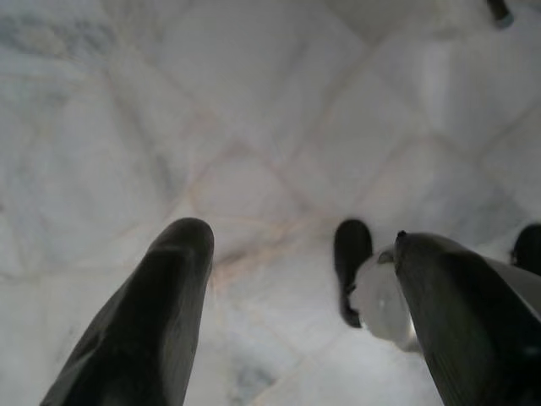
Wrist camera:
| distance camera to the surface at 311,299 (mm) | 657 |
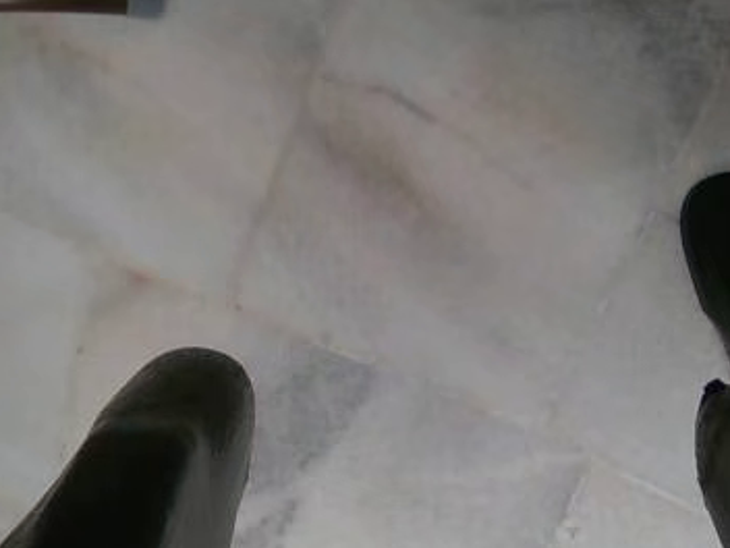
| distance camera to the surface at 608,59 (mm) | 614 |
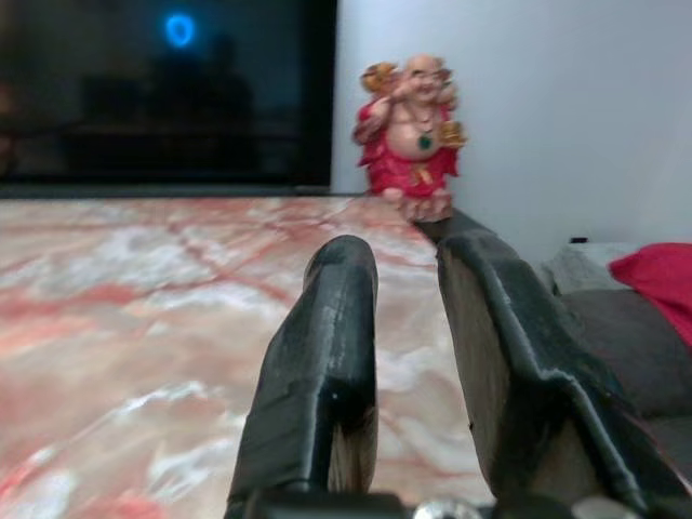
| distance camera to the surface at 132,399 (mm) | 319 |
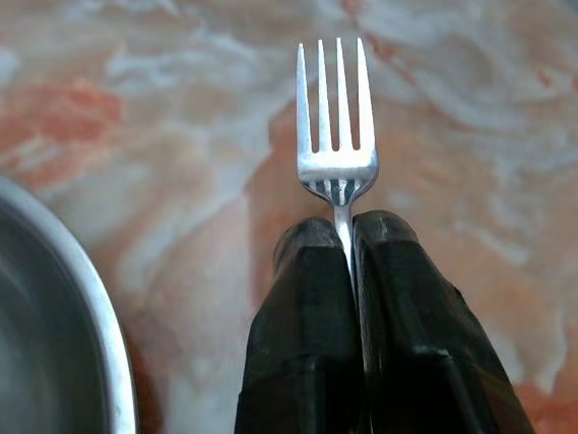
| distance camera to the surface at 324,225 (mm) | 95 |
